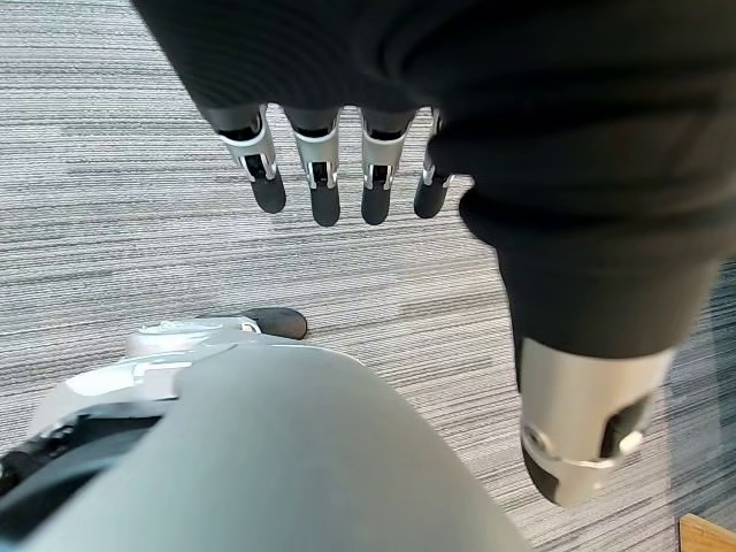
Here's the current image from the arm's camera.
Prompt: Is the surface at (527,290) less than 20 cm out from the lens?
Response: Yes

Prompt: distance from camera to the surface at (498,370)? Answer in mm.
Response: Looks like 704 mm.

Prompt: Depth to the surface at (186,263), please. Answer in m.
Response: About 0.548 m.

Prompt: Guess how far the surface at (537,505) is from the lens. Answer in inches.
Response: Roughly 29.0 in from the viewpoint.

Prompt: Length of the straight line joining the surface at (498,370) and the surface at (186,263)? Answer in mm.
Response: I get 583 mm.

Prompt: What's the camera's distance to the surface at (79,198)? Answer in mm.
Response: Roughly 507 mm.

